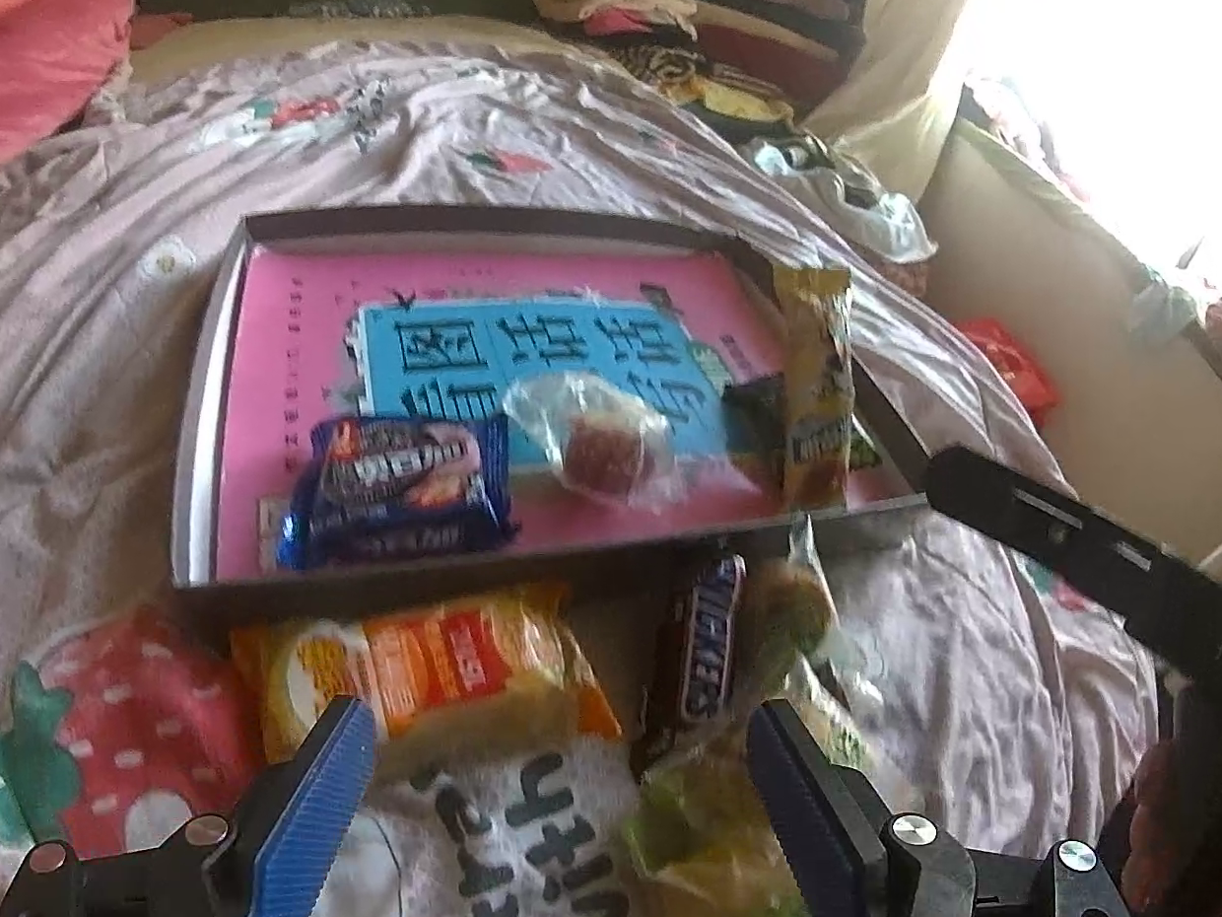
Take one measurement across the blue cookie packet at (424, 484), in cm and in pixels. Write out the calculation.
Real size ≈ 6.9 cm
Endpoints: (293, 494), (508, 478)
Apparent size = √((508 − 293)² + (494 − 478)²) = 216 px
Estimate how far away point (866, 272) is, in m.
0.464
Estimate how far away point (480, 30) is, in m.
1.097
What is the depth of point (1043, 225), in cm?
107.6
